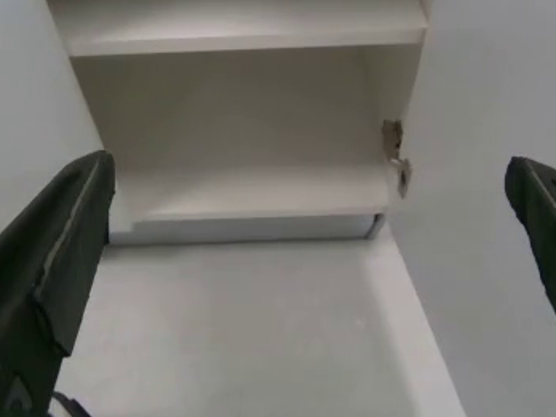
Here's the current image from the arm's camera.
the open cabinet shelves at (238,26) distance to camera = 21.5 inches
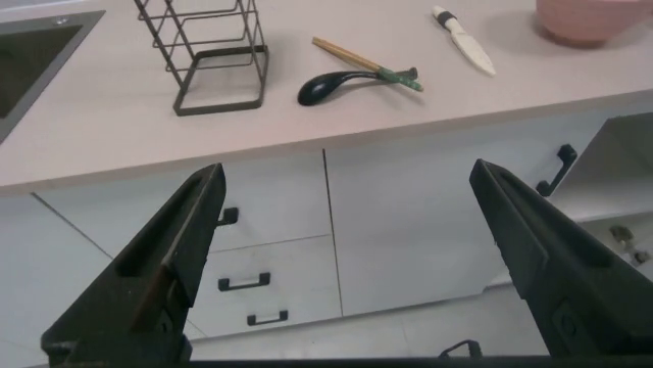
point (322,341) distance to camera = 38.3 inches
